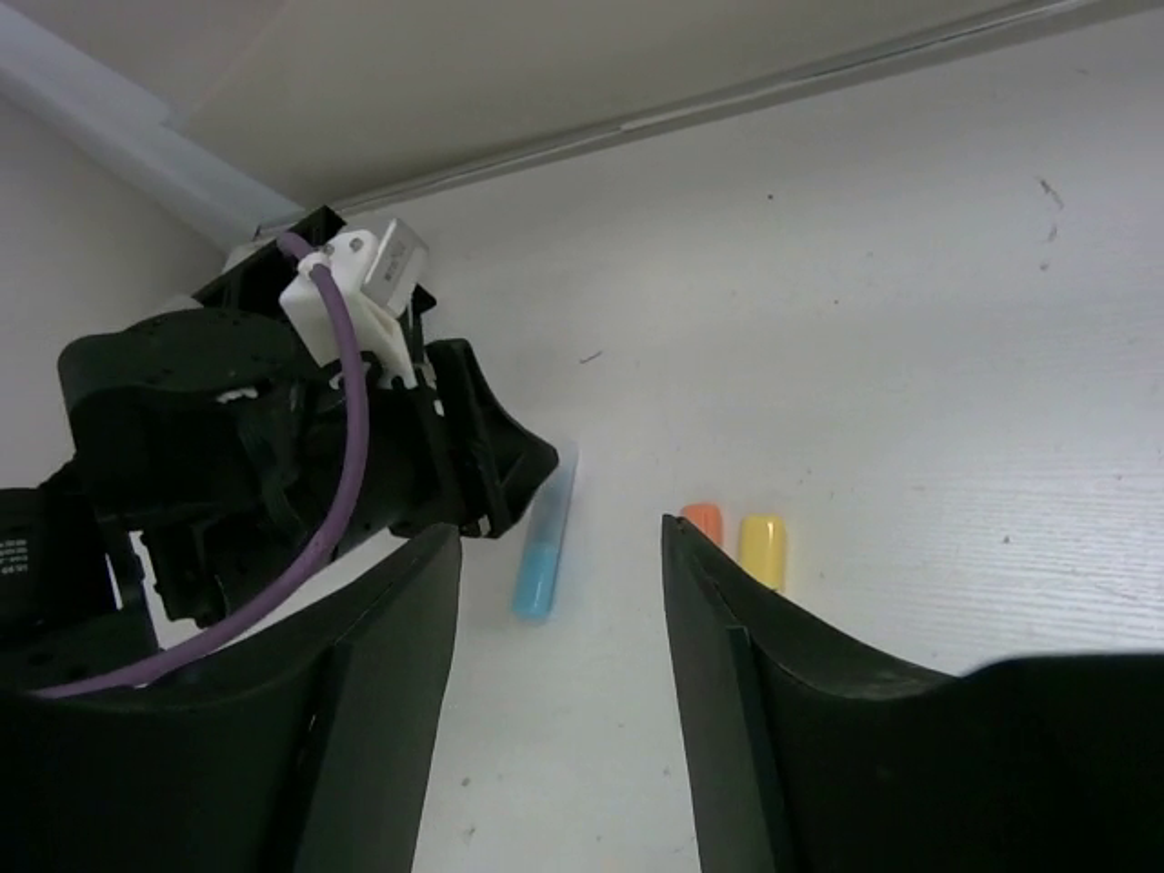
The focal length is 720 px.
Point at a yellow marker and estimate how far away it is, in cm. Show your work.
Pixel: (761, 531)
Edge pixels: (739, 552), (784, 552)
Apparent span = 784 − 739 = 45 px
True span ≈ 2.3 cm
Depth = focal length × true span / apparent span = 720 × 2.3 / 45 = 36.8 cm
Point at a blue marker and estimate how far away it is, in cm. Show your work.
Pixel: (551, 501)
Edge pixels: (529, 621), (562, 444)
Apparent span = √((562 − 529)² + (621 − 444)²) = 180 px
True span ≈ 12.1 cm
Depth = focal length × true span / apparent span = 720 × 12.1 / 180 = 48.4 cm
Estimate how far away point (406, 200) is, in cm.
71.7
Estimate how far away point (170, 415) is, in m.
0.22
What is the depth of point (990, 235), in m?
0.40
